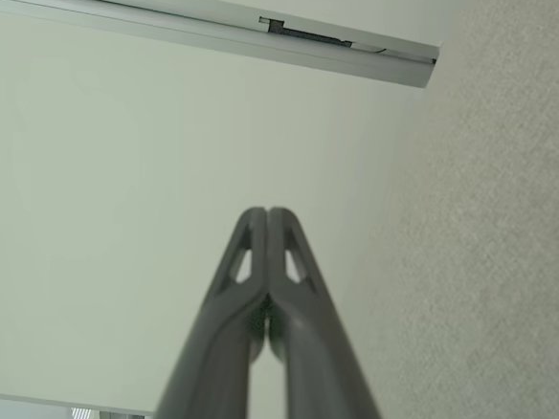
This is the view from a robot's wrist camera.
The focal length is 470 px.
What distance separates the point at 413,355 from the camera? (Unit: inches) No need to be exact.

13 inches

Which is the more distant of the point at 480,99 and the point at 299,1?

the point at 299,1

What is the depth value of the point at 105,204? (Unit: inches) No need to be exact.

33 inches

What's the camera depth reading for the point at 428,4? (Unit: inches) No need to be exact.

25 inches

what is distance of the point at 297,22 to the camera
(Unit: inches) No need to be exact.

25 inches

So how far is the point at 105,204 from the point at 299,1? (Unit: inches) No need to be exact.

19 inches

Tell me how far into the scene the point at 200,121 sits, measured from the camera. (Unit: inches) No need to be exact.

29 inches

